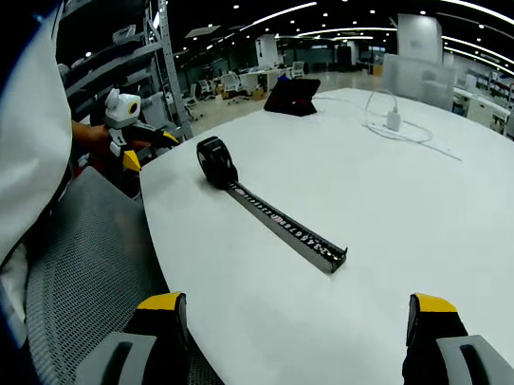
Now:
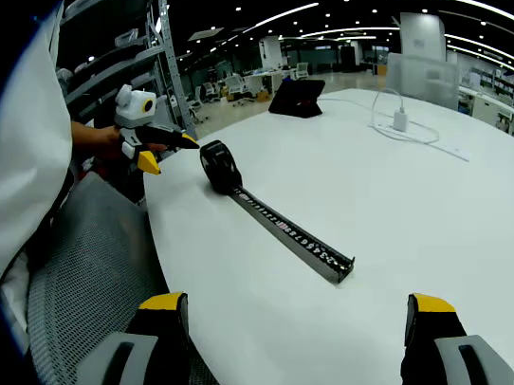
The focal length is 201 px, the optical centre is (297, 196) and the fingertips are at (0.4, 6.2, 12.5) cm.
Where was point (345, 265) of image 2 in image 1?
[338, 256]
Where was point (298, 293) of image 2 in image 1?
[292, 283]
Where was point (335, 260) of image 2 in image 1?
[328, 251]
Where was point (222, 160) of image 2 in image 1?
[219, 156]
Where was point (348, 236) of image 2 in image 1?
[344, 230]
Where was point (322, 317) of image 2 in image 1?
[317, 306]
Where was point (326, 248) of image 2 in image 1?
[320, 240]
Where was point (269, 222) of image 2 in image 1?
[265, 215]
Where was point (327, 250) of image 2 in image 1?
[321, 242]
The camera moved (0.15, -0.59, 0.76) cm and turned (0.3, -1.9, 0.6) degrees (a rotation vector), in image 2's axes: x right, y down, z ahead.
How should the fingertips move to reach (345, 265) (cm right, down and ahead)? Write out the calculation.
Same point in image 1: (338, 256)
Lens distortion: small
Without the rotation = (338, 256) rotated by (-0.3, 1.9, -0.6) degrees = (346, 257)
Parallax in y = 257 - 265 = -8 px, too small to triangulate
Depth ≈ 19.0 cm
Right of the camera ≈ 4.7 cm
Down from the camera ≈ 7.0 cm
From the fingertips = (right, down, depth) - fingertips = (4.7, 7.0, 19.0) - (0.4, 6.2, 12.5) = (4.3, 0.8, 6.5) cm
Between the fingers? no
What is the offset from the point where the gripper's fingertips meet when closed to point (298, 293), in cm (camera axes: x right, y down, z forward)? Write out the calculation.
Same point in image 1: (292, 283)
Lens distortion: small
Without the rotation = (292, 283) rotated by (-0.3, 1.9, -0.6) degrees = (300, 284)
Parallax in y = 284 - 293 = -9 px, too small to triangulate
Depth ≈ 18.6 cm
Right of the camera ≈ 0.0 cm
Down from the camera ≈ 9.8 cm
From the fingertips = (right, down, depth) - fingertips = (0.0, 9.8, 18.6) - (0.4, 6.2, 12.5) = (-0.4, 3.6, 6.1) cm
Between the fingers? no
